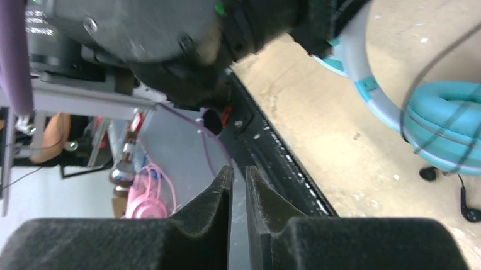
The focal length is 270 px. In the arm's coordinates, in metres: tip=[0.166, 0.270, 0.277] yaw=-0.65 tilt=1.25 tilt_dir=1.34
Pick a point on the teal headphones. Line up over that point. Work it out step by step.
Teal headphones: at (449, 123)
Going straight down, the gripper lands at: (416, 176)
Gap right in the picture ≈ 0.068 m
Gap up in the picture ≈ 0.033 m
Picture right, in the arm's axes = (cos(yaw), sin(yaw)) = (cos(-0.65), sin(-0.65)) = (0.796, -0.605)
Picture up, in the arm's axes = (-sin(yaw), cos(yaw)) = (0.605, 0.796)
Move = gap right × picture right + gap up × picture up = 0.068 × (0.796, -0.605) + 0.033 × (0.605, 0.796) = (0.074, -0.015) m
New position = tip + move = (0.166, 0.270) + (0.074, -0.015) = (0.240, 0.255) m
Distance to move = √(0.074² + (-0.015)²) = 0.076 m
Lined up before moving (within 0.02 m)? 0.076 ≥ 0.02, so no
